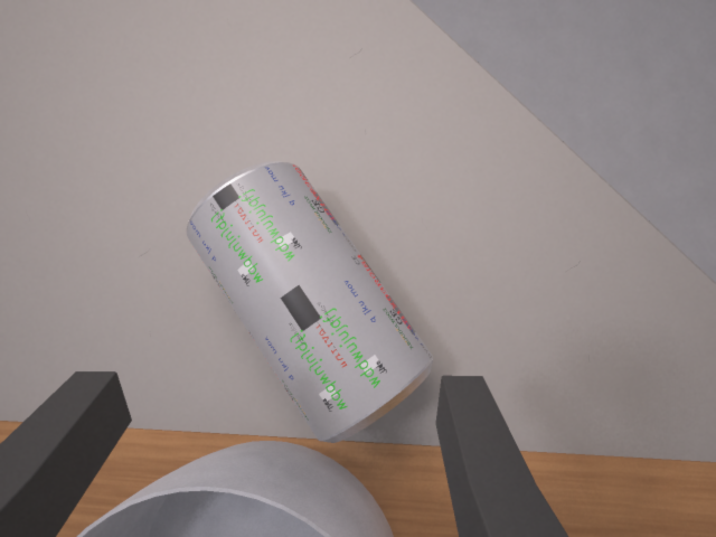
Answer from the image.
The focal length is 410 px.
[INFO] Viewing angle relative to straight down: 8°
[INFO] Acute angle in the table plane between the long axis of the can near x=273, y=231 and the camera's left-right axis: 55°
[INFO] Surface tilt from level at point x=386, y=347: 37°
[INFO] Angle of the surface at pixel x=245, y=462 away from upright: 3°
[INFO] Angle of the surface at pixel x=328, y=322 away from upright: 79°
